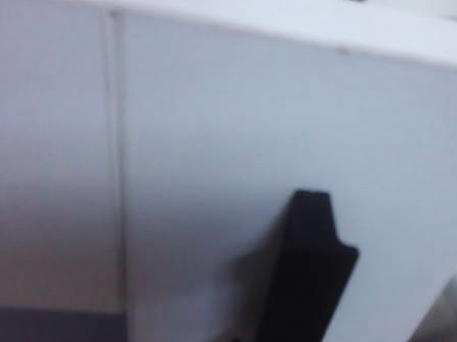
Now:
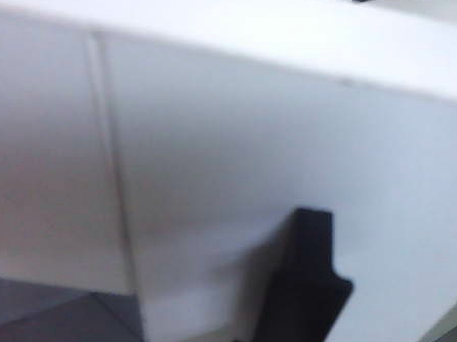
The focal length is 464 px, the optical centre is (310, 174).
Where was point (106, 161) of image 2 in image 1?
moved
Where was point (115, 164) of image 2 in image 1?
moved
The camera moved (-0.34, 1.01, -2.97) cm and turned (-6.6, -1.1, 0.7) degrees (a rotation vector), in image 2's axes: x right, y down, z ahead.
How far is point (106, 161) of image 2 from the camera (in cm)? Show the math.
In image 1: it moved, so can't triangulate
Depth ~ 6.9 cm
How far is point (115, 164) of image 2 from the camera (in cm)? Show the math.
In image 1: it moved, so can't triangulate
Depth ~ 6.9 cm
